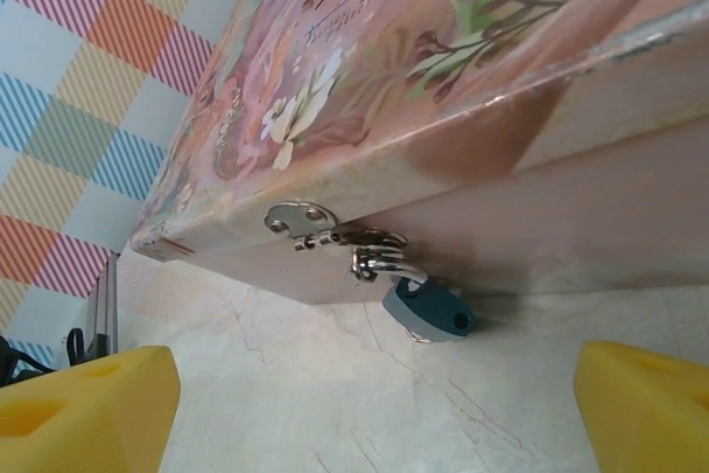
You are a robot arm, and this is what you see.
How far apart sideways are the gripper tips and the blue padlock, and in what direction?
right by 1.8 cm
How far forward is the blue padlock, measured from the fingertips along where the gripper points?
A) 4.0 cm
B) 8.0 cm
A
